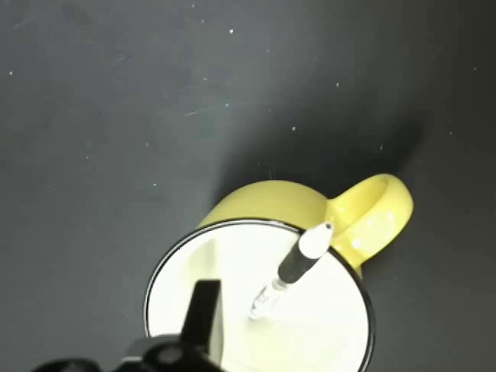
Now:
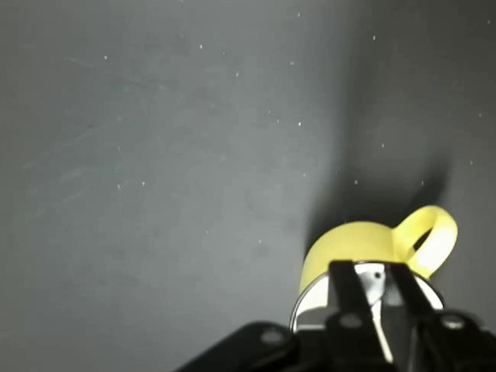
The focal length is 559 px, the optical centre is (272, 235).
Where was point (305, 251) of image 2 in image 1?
[210, 209]
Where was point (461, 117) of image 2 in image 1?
[448, 66]
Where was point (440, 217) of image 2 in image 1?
[390, 186]
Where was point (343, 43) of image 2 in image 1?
out of view
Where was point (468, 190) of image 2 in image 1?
[439, 171]
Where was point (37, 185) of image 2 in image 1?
out of view
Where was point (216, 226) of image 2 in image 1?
[100, 153]
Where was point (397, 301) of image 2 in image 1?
on the gripper
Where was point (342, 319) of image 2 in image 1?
on the gripper
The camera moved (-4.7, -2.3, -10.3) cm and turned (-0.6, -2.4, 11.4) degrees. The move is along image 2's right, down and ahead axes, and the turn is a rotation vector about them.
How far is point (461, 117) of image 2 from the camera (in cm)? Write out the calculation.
Match in image 1: (448, 66)
Lens distortion: small
With the camera's turn undone = (448, 66) rotated by (0.6, 2.4, -11.4) degrees = (436, 23)
Parallax in y = 23 - 117 = -94 px
Pixels from centre = 23 - 235 = -212 px
Depth = (focal length · move down - pixels from centre · move ahead) / parallax = (559 · (-2.3) - (-212) · (-10.3)) / (-94) = (-1285.7 - 2183.6) / (-94) = -3469.3 / (-94) = 36.9 cm
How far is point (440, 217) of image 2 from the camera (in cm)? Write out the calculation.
Match in image 1: (390, 186)
Lens distortion: small
With the camera's turn undone = (390, 186) rotated by (0.6, 2.4, -11.4) degrees = (402, 155)
Parallax in y = 155 - 217 = -62 px
Pixels from centre = 155 - 235 = -80 px
Depth = (focal length · move down - pixels from centre · move ahead) / parallax = (559 · (-2.3) - (-80) · (-10.3)) / (-62) = (-1285.7 - 824) / (-62) = -2109.7 / (-62) = 34.0 cm
